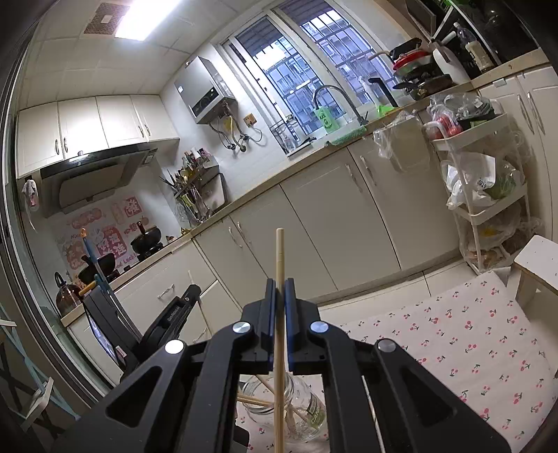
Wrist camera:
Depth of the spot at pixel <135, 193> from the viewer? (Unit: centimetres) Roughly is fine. 162 centimetres
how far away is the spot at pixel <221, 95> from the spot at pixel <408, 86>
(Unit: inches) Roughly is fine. 49 inches
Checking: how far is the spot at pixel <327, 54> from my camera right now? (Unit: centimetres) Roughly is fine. 119 centimetres
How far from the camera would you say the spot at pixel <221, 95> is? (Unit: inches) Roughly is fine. 51 inches
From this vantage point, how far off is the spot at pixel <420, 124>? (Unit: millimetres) 601 millimetres
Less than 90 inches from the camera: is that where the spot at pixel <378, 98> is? yes
